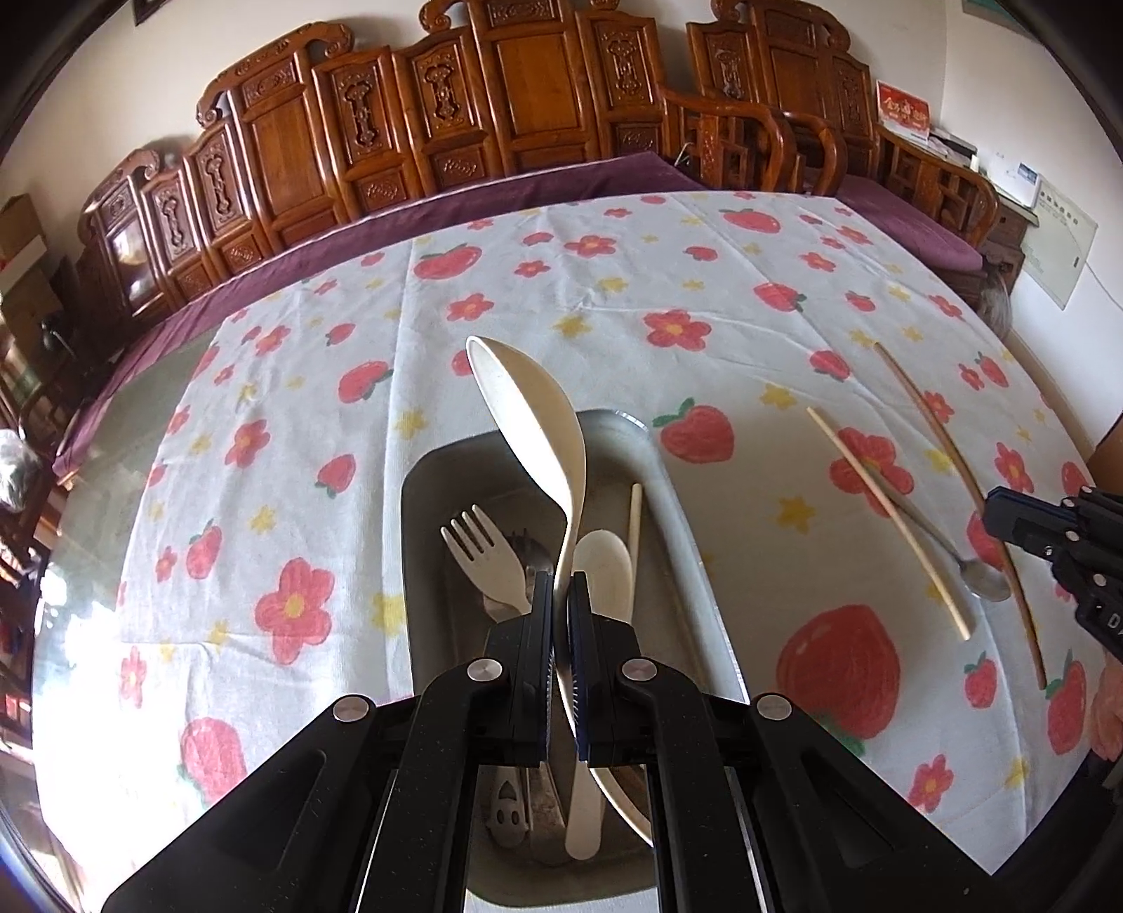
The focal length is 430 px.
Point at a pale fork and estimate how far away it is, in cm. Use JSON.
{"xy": [485, 553], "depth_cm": 19.7}
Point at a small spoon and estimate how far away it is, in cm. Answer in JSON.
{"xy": [601, 560], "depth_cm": 20.7}
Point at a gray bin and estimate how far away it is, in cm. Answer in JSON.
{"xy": [422, 491], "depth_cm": 20.9}
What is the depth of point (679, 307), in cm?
34.3
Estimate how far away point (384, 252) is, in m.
0.489
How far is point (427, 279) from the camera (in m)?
0.418
